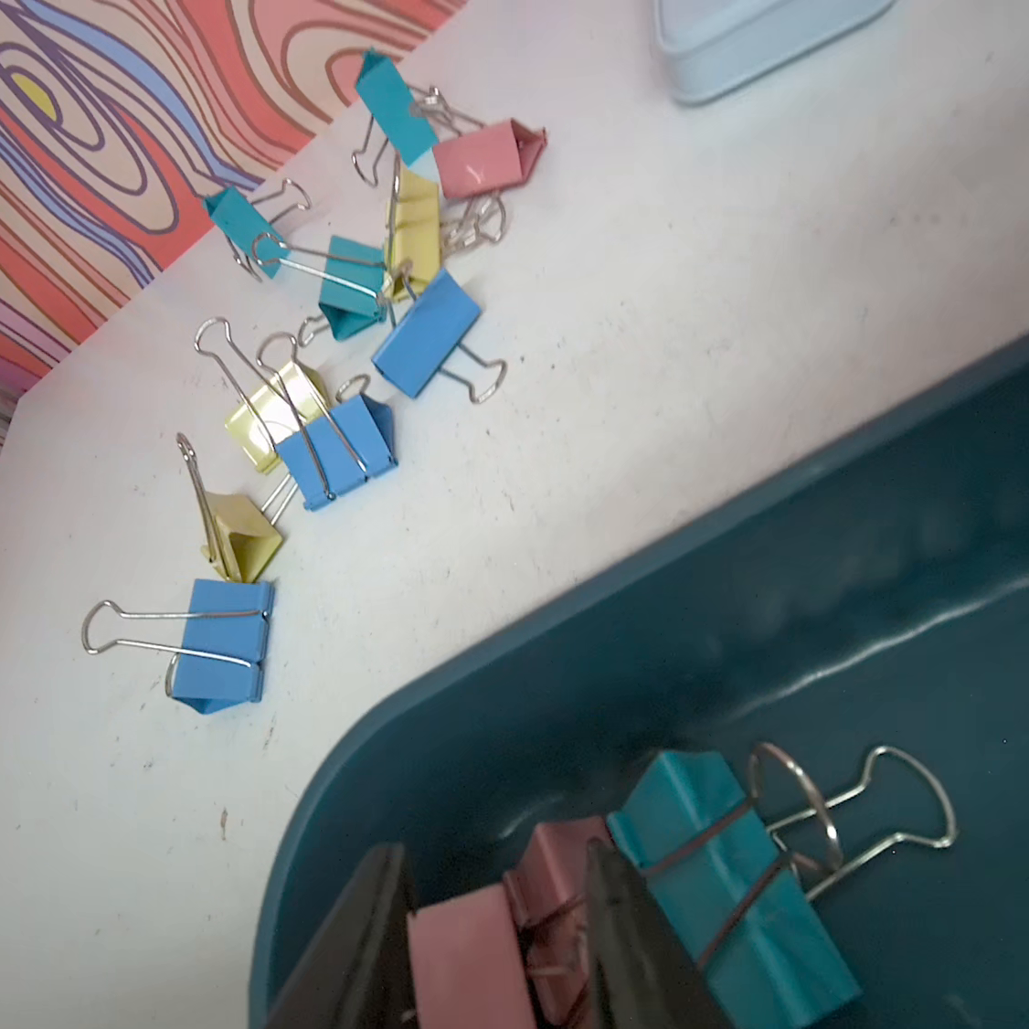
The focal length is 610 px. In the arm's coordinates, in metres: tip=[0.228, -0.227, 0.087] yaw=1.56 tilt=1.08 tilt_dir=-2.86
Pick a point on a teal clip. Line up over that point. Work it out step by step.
Teal clip: at (730, 893)
Going straight down, the gripper lands at: (640, 903)
Error right in the image ≈ 0.027 m
Error up in the image ≈ 0.000 m
Image right, in the arm's axes = (cos(yaw), sin(yaw)) = (cos(1.56), sin(1.56)) = (0.011, 1.000)
Image up, in the arm's axes = (-sin(yaw), cos(yaw)) = (-1.000, 0.011)
Move = error right × image right + error up × image up = 0.027 × (0.011, 1.000) + 0.000 × (-1.000, 0.011) = (0.000, 0.027) m
New position = tip + move = (0.228, -0.227) + (0.000, 0.027) = (0.228, -0.200) m
Distance to move = √(0.000² + 0.027²) = 0.027 m
Lined up before moving (within 0.02 m)? 0.027 ≥ 0.02, so no
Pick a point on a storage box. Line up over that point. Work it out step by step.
Storage box: at (844, 534)
Going straight down, the gripper lands at: (640, 903)
Error right in the image ≈ 0.063 m
Error up in the image ≈ 0.057 m
Image right, in the arm's axes = (cos(yaw), sin(yaw)) = (cos(1.56), sin(1.56)) = (0.011, 1.000)
Image up, in the arm's axes = (-sin(yaw), cos(yaw)) = (-1.000, 0.011)
Move = error right × image right + error up × image up = 0.063 × (0.011, 1.000) + 0.057 × (-1.000, 0.011) = (-0.056, 0.064) m
New position = tip + move = (0.228, -0.227) + (-0.056, 0.064) = (0.172, -0.163) m
Distance to move = √((-0.056)² + 0.064²) = 0.085 m
Lined up before moving (within 0.02 m)? 0.085 ≥ 0.02, so no
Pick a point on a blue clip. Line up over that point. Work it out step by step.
Blue clip: at (222, 639)
Going straight down, the gripper lands at: (640, 903)
Error right in the image ≈ -0.166 m
Error up in the image ≈ 0.095 m
Image right, in the arm's axes = (cos(yaw), sin(yaw)) = (cos(1.56), sin(1.56)) = (0.011, 1.000)
Image up, in the arm's axes = (-sin(yaw), cos(yaw)) = (-1.000, 0.011)
Move = error right × image right + error up × image up = -0.166 × (0.011, 1.000) + 0.095 × (-1.000, 0.011) = (-0.097, -0.165) m
New position = tip + move = (0.228, -0.227) + (-0.097, -0.165) = (0.131, -0.392) m
Distance to move = √((-0.097)² + (-0.165)²) = 0.191 m
Lined up before moving (within 0.02 m)? 0.191 ≥ 0.02, so no
